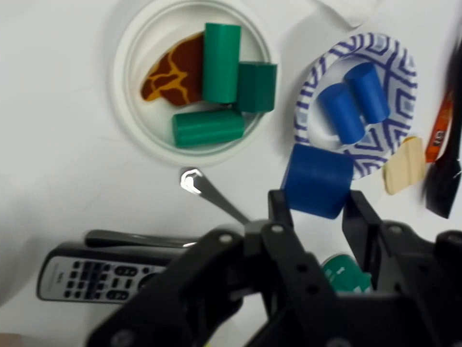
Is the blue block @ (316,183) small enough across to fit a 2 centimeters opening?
No.
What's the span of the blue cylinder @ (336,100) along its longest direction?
Roughly 6.6 centimeters.
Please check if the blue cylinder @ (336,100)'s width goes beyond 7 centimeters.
No.
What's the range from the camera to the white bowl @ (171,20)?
Roughly 27.9 centimeters.
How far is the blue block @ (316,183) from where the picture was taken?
Roughly 16.5 centimeters.
